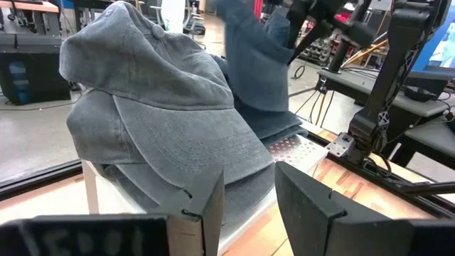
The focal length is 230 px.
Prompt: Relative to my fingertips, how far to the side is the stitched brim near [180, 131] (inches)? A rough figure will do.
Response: 2 in to the left.

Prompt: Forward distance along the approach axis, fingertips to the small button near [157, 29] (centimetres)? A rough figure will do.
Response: Approx. 19 cm.

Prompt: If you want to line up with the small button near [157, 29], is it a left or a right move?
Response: Left.

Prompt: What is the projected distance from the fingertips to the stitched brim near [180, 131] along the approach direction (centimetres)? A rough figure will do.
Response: Approx. 10 cm.

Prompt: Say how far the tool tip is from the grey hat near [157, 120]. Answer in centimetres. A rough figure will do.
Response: Approx. 12 cm.

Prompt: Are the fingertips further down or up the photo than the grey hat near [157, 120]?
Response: Down.

